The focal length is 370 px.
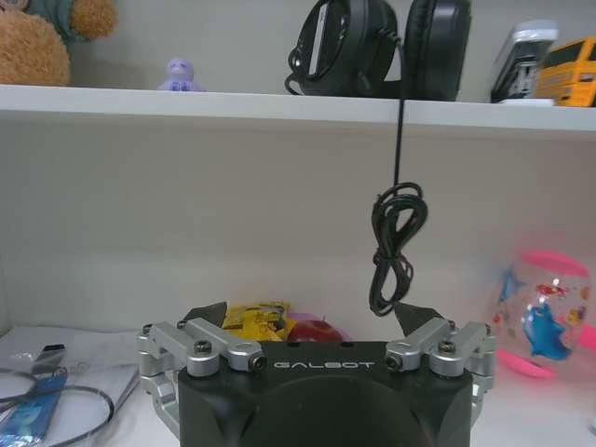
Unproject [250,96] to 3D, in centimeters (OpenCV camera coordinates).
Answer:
(-3.3, -10.0, 27.9)

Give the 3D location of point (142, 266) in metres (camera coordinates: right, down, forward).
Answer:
(-0.230, 0.061, 0.550)

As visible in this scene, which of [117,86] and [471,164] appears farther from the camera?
[471,164]

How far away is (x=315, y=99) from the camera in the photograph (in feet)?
0.920

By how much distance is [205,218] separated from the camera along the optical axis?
1.763 ft

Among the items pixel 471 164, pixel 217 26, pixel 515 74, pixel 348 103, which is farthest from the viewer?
pixel 471 164

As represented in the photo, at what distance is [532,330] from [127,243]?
0.578 m

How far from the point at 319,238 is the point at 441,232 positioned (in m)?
0.186

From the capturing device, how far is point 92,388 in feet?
1.351

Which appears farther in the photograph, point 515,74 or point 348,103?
point 515,74

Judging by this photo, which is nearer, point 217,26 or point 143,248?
point 217,26

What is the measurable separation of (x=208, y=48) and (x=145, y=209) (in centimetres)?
24.0

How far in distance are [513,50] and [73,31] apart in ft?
1.486

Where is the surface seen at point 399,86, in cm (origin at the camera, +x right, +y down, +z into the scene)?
(8.9, -11.8, 30.5)

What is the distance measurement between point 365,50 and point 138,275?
0.448 m

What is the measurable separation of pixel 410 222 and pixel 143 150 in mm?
396

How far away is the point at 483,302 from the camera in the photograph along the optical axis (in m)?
0.581

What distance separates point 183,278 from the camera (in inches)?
21.92

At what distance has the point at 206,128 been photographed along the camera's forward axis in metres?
0.430

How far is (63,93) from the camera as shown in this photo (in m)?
0.272

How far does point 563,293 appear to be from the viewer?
47.4 centimetres

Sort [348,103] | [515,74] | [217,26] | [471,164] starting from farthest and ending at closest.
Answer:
[471,164], [217,26], [515,74], [348,103]

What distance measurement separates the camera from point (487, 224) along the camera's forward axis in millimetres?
553
